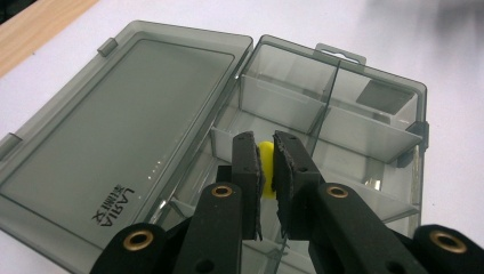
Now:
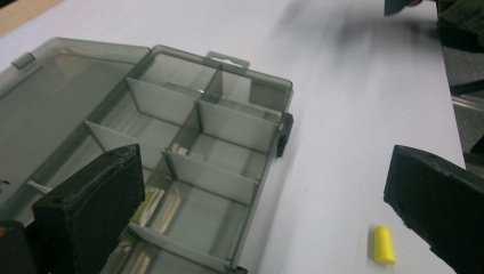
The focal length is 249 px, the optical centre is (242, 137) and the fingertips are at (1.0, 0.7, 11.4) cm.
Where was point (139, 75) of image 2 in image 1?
[246, 71]
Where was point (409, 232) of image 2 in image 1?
out of view
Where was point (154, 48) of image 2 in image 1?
[260, 38]
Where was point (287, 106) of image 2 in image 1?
[423, 114]
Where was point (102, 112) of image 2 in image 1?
[218, 114]
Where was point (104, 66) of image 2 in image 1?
[193, 55]
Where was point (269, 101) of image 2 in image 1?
[384, 102]
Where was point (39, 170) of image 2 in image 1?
[170, 181]
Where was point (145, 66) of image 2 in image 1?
[250, 60]
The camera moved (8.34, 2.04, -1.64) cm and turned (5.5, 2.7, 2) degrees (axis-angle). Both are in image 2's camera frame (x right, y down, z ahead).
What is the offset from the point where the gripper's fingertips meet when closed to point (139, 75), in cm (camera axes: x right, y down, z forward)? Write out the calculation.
Same point in image 1: (246, 71)
Lens distortion: small
Without the rotation = (246, 71) rotated by (-5.5, -2.7, -2) degrees = (232, 96)
Disparity in x = 232 - 139 = 93 px
Pixels from centre = 232 - 242 = -10 px
Depth = (focal length * move right - pixels from centre * move ahead) / disparity = (249 * 8.34 - (-10) * (-1.64)) / 93 = (2076.66 - 16.4) / 93 = 2060.26 / 93 = 22.2 cm
Right of the camera = (x - centre x) * depth / focal length = (139 - 242) * 22.2 / 249 = -9.2 cm
Down from the camera = (y - centre y) * depth / focal length = (75 - 137) * 22.2 / 249 = -5.5 cm
Offset = (right, down, depth) - fingertips = (-9.2, -5.5, 22.2) - (1.0, 0.7, 11.4) = (-10.2, -6.2, 10.8) cm
Is that point where the fingertips would close? no
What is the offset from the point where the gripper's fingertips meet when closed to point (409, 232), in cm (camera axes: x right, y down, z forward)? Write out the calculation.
Same point in image 1: out of view, so can't triangulate
Estimated depth ~ 18.5 cm
Right of the camera ~ 12.6 cm
Down from the camera ~ 7.2 cm
Offset = (right, down, depth) - fingertips = (12.6, 7.2, 18.5) - (1.0, 0.7, 11.4) = (11.6, 6.5, 7.1) cm
Is that point where the fingertips would close? no
